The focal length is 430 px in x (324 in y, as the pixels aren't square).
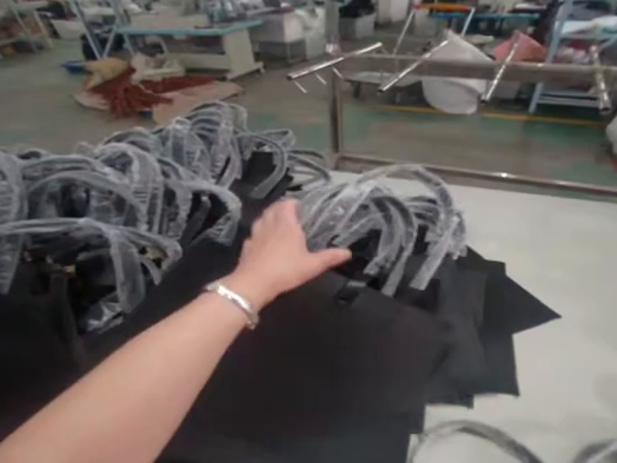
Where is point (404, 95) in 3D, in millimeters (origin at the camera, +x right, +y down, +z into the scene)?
(889, -1659, 3915)

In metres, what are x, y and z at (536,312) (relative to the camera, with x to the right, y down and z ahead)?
(0.365, 0.173, 0.674)

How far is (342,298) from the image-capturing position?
1.841ft

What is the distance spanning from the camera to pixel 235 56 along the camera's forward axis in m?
4.60

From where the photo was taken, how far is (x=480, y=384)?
0.57 meters

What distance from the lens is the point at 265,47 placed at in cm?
511.8

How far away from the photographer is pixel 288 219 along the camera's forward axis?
0.45 meters

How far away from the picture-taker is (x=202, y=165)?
844mm

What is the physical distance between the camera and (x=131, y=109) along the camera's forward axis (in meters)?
3.92

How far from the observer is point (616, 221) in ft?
2.86

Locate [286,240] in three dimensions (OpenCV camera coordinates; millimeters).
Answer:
(-21, 12, 422)

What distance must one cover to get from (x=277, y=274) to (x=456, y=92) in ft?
11.98

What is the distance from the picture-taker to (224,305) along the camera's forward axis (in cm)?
34.2
